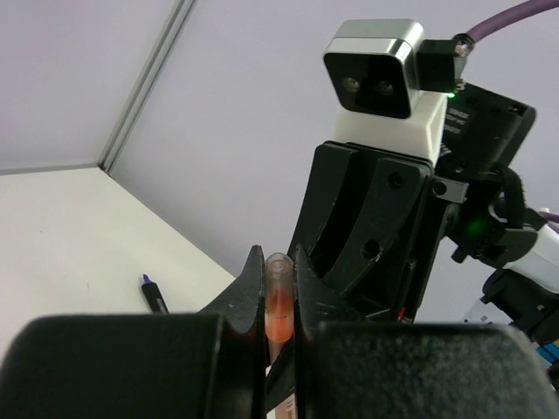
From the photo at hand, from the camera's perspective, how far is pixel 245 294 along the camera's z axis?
0.093m

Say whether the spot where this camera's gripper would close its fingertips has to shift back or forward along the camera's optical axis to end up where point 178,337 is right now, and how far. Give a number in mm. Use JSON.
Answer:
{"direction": "back", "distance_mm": 116}

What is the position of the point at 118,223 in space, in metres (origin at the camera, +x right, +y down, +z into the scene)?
(-0.339, 0.027, 0.694)

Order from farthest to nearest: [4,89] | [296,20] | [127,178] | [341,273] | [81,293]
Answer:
[127,178], [296,20], [4,89], [81,293], [341,273]

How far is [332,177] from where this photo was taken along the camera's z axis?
0.173 metres

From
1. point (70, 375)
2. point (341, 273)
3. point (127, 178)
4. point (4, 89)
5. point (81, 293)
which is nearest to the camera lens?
point (70, 375)

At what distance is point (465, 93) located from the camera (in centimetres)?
20.1

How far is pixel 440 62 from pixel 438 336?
0.144 metres

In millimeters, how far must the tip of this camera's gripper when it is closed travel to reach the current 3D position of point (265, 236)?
665

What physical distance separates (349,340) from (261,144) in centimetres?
76.1

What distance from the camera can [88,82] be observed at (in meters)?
0.679

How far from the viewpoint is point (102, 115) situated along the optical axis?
76.8cm

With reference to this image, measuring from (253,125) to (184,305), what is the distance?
1.345ft

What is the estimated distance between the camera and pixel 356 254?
0.156 meters

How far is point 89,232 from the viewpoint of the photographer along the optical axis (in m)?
0.623

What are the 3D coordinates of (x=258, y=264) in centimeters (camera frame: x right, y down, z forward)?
(-0.9, 1.9, 11.9)

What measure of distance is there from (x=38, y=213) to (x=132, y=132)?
33.5cm

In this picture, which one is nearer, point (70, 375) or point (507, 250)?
point (70, 375)

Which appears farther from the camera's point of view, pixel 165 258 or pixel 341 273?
pixel 165 258

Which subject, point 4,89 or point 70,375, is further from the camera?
point 4,89

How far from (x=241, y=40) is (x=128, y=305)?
1.909ft

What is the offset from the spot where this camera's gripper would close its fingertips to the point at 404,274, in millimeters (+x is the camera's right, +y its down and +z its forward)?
(61, 13, 20)

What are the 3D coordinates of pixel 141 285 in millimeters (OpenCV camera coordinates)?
(-249, 130, 595)

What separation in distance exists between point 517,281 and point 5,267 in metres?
0.691

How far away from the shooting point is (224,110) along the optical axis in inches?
30.80

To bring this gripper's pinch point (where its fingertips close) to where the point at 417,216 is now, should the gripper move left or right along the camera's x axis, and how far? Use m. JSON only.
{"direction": "right", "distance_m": 0.062}

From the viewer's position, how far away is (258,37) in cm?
73.3
